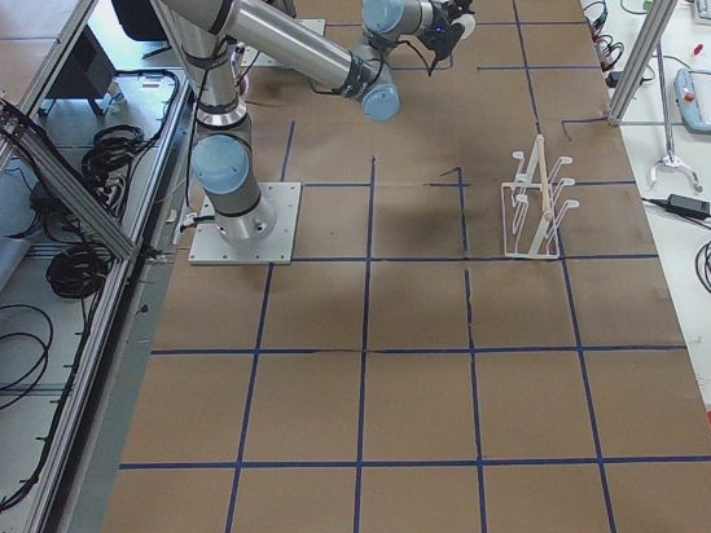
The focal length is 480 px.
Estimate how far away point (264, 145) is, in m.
1.369
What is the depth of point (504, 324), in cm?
109.1
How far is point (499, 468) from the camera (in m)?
0.936
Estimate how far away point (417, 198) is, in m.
1.274
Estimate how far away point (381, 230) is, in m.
1.221
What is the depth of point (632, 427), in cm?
97.4
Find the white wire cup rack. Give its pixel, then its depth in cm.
(531, 216), 122.9 cm
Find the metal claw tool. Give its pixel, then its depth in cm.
(670, 161), 140.8 cm
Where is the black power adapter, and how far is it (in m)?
(680, 203), 1.333 m
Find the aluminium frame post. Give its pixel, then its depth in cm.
(663, 4), 110.1 cm
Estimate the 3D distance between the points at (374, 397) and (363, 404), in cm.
2.8
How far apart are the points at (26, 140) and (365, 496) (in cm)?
146.3
